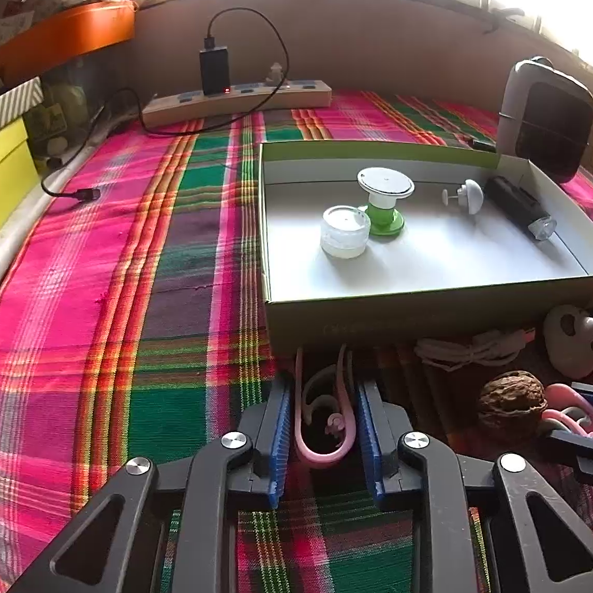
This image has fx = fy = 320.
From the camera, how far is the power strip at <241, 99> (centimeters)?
About 33.9 cm from the camera.

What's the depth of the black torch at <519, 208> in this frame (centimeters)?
It's roughly 20.5 cm from the lens.

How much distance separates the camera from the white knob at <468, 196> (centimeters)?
Around 20.0 cm.

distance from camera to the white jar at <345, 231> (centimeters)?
Depth: 16.4 cm.

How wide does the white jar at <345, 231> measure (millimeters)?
I'd put it at 26 mm.

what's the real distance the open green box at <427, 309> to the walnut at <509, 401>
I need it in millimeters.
It comes to 50 mm.

